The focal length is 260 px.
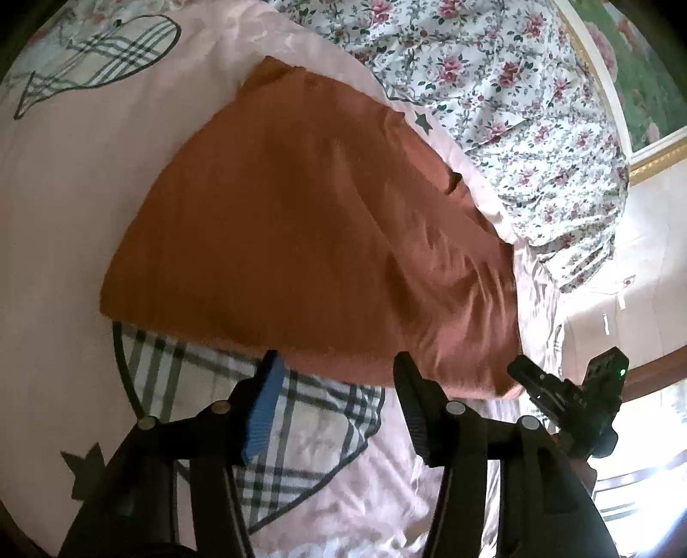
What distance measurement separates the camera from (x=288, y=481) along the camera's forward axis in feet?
0.443

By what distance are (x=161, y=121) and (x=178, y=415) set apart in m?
0.203

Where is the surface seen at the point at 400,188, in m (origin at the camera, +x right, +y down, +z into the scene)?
(0.066, -0.104, 0.259)

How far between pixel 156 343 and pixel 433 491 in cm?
28.7

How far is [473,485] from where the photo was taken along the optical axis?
0.044 m

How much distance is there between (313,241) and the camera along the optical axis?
0.175 metres

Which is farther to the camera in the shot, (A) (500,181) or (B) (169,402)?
(A) (500,181)

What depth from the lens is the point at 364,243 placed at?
19.8 centimetres

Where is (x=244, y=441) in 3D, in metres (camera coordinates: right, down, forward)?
(-0.028, 0.046, 0.066)

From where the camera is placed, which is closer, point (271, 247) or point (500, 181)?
point (271, 247)

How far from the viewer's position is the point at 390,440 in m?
0.197

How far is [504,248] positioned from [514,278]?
5.6 cm

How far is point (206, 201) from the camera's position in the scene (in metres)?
0.140

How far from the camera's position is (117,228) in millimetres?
114

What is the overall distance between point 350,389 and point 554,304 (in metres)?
0.777

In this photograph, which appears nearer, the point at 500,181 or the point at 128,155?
the point at 128,155

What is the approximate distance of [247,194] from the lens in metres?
0.156

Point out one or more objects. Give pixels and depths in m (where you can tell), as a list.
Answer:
- pale pink sheet (77, 206)
- floral quilt (515, 94): 0.267 m
- rust-orange garment (301, 240): 0.171 m
